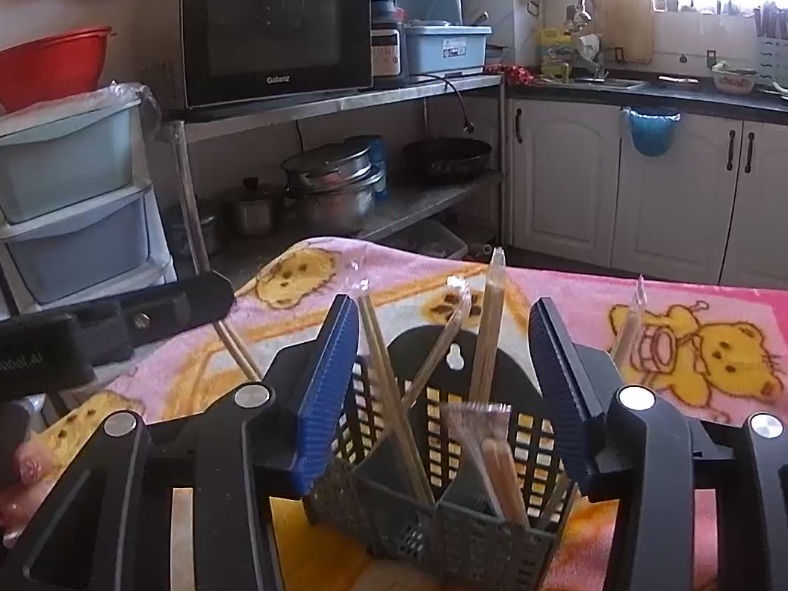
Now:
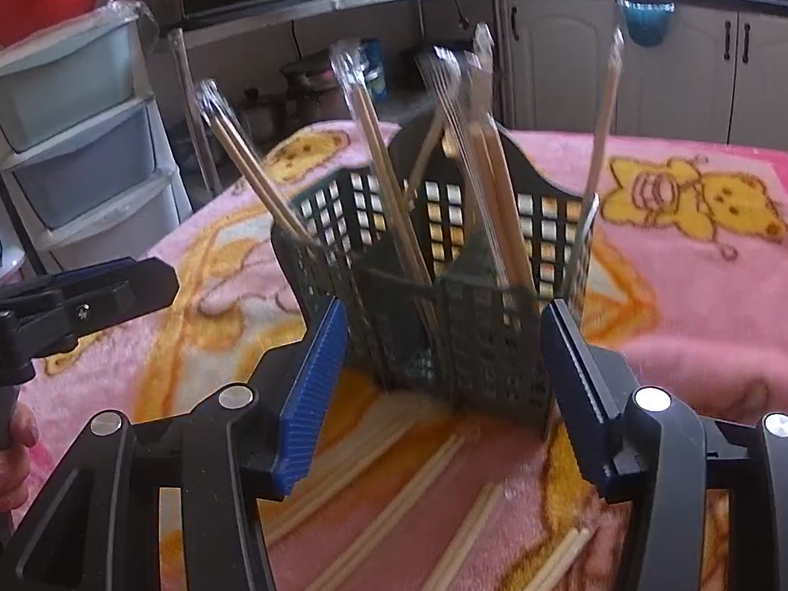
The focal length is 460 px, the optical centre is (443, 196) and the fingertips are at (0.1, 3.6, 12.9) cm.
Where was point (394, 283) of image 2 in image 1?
[392, 496]
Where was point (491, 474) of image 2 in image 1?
out of view
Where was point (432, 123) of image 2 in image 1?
[438, 337]
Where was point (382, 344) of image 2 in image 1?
[375, 526]
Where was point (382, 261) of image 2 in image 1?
[380, 474]
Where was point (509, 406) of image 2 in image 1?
[495, 589]
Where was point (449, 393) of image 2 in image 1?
[437, 569]
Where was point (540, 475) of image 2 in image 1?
out of view
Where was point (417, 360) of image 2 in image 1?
[407, 532]
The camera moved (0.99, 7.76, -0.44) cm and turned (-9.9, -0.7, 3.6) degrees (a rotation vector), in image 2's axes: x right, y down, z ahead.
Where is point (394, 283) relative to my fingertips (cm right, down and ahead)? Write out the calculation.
Match in image 1: (392, 496)
Lens distortion: too large to triangulate
Estimated depth ≈ 23.4 cm
Right of the camera = (x − centre x) × depth / focal length = (394 − 443) × 23.4 / 460 = -2.5 cm
Down from the camera = (y − centre y) × depth / focal length = (283 − 196) × 23.4 / 460 = 4.4 cm
Offset = (right, down, depth) − fingertips = (-2.5, 4.4, 23.4) − (0.1, 3.6, 12.9) = (-2.6, 0.8, 10.5) cm
Is that point where the fingertips would close? no
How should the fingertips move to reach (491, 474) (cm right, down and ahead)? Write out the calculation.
Match in image 1: out of view, so can't triangulate
Estimated depth ≈ 21.8 cm
Right of the camera ≈ 2.6 cm
Down from the camera ≈ 15.3 cm
Offset = (right, down, depth) − fingertips = (2.6, 15.3, 21.8) − (0.1, 3.6, 12.9) = (2.5, 11.7, 8.9) cm
Is that point where the fingertips would close? no
